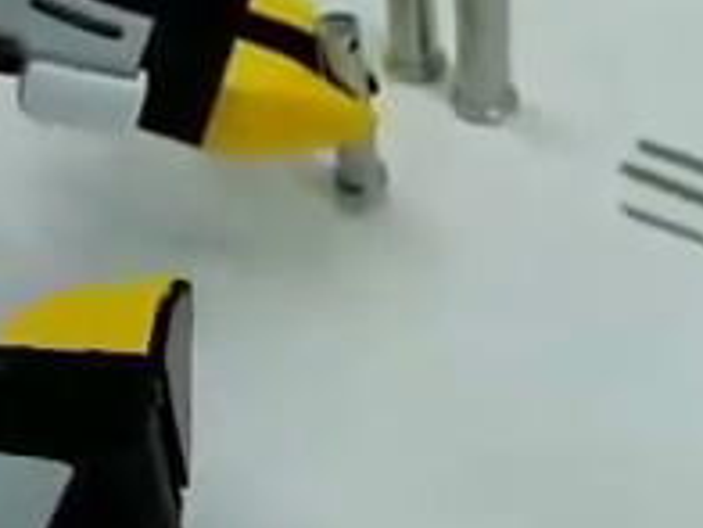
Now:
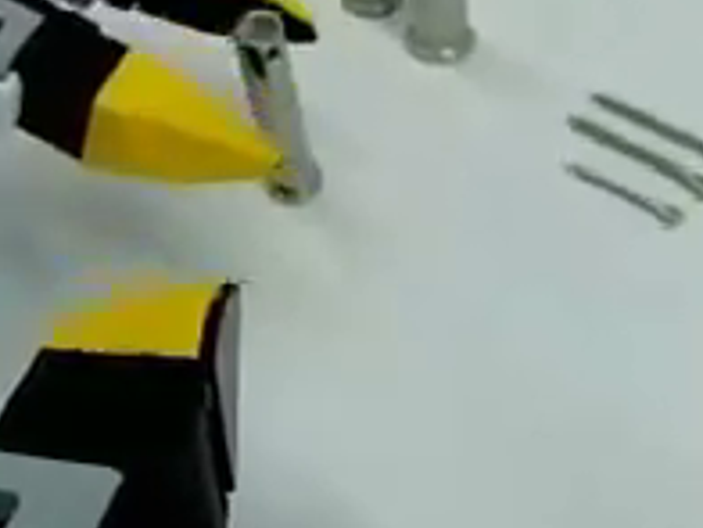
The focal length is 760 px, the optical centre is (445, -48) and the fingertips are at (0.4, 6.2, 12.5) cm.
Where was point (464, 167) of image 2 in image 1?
[521, 212]
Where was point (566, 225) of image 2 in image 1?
[618, 260]
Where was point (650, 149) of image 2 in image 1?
[696, 187]
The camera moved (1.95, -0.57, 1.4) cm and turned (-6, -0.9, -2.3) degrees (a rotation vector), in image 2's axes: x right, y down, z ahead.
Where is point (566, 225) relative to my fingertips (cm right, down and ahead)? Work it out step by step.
Match in image 1: (618, 260)
Lens distortion: too large to triangulate
Depth ≈ 20.6 cm
Right of the camera ≈ 3.5 cm
Down from the camera ≈ 7.8 cm
Offset = (right, down, depth) − fingertips = (3.5, 7.8, 20.6) − (0.4, 6.2, 12.5) = (3.1, 1.6, 8.1) cm
Between the fingers? no
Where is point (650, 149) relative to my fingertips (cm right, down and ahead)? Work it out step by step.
Match in image 1: (696, 187)
Lens distortion: too large to triangulate
Depth ≈ 22.9 cm
Right of the camera ≈ 6.5 cm
Down from the camera ≈ 6.2 cm
Offset = (right, down, depth) − fingertips = (6.5, 6.2, 22.9) − (0.4, 6.2, 12.5) = (6.1, 0.0, 10.4) cm
Between the fingers? no
